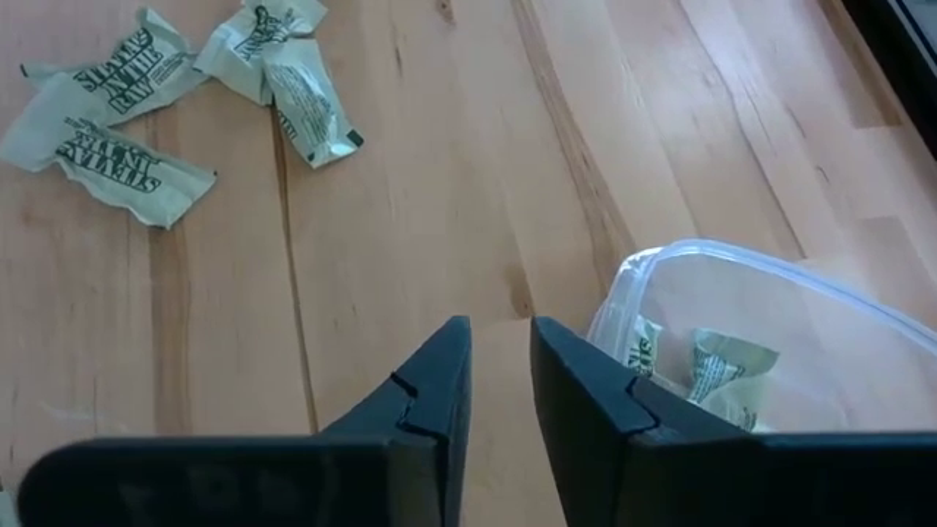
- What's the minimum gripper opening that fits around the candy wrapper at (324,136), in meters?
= 0.025
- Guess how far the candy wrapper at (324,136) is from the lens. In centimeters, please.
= 18.0
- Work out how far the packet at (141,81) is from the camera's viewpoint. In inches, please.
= 6.7
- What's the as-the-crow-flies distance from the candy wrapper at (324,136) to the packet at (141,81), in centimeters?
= 6.6
